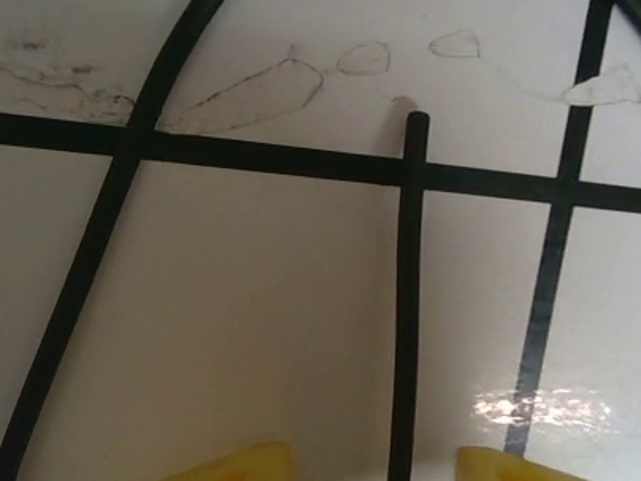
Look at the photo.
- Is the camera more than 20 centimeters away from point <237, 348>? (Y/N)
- N
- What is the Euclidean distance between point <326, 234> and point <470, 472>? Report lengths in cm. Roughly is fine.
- 4 centimeters
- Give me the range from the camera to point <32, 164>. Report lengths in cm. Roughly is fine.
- The camera is 8 centimeters from point <32, 164>.
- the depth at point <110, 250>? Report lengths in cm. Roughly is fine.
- Around 9 centimeters.
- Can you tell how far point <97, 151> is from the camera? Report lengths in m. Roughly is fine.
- I'd say 0.08 meters.
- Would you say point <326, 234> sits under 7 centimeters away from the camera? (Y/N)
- N
